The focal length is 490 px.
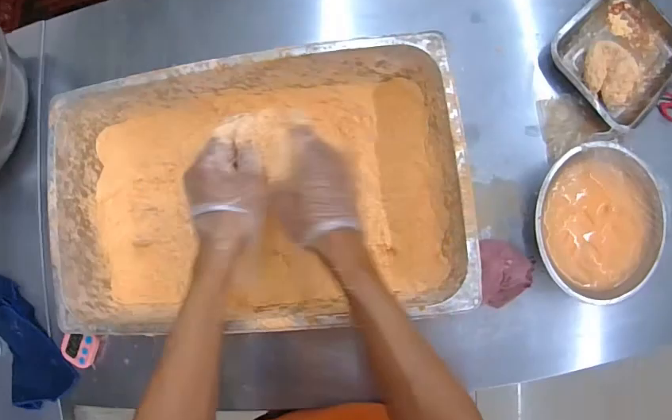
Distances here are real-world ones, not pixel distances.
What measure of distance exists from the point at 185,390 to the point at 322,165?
0.255 meters

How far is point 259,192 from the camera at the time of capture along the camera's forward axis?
1.584 ft

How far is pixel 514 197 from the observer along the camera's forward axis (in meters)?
0.687

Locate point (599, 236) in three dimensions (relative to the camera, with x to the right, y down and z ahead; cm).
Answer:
(37.5, 3.9, 61.7)

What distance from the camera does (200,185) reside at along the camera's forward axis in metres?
0.467

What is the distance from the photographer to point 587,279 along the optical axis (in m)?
0.610

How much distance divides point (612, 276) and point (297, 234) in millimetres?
460

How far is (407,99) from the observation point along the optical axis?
26.98 inches

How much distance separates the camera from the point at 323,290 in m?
0.632

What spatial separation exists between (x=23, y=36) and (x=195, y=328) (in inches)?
28.44

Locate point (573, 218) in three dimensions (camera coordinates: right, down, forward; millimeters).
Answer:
(330, 13, 619)

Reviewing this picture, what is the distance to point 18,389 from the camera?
2.230 feet

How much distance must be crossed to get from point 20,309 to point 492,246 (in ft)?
2.536

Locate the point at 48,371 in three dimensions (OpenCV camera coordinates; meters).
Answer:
(-0.479, 0.284, 0.696)

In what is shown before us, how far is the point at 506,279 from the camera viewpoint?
2.113 ft

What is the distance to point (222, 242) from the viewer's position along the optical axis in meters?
0.444

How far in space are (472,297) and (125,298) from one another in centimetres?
49.6
